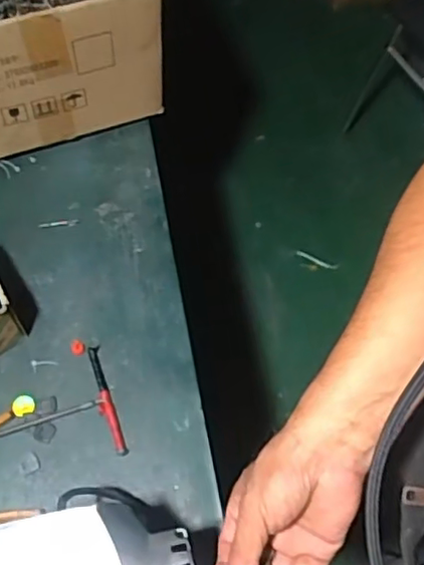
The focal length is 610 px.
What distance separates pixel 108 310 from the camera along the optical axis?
28.86 inches

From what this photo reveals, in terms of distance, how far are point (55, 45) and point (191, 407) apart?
43.4cm

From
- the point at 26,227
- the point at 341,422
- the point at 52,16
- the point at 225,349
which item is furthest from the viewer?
the point at 225,349

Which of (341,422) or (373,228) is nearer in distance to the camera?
(341,422)

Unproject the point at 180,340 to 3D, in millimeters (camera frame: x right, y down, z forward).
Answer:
(-38, 68, 714)

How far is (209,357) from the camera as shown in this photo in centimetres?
156.5

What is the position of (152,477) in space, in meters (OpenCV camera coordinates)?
(-0.064, 0.207, 0.649)

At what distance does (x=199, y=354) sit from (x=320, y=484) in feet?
3.678

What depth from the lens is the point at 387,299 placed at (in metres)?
0.432

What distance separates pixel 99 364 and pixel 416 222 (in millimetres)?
399

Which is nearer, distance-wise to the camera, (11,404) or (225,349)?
(11,404)

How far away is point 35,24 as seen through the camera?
2.110 feet

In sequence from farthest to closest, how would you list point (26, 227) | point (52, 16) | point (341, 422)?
point (26, 227), point (52, 16), point (341, 422)

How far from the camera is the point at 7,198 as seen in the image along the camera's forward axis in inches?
31.16

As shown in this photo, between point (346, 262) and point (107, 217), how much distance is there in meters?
0.895

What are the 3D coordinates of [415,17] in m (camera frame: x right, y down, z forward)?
(0.432, -0.567, 1.354)

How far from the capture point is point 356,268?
5.148 feet

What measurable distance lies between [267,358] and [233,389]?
0.119m

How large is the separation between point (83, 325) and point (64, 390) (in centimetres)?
8.1

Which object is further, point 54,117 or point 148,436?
point 54,117

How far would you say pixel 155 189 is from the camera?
79.9 centimetres

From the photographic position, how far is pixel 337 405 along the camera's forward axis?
446 millimetres

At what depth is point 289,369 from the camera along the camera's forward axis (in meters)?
1.612
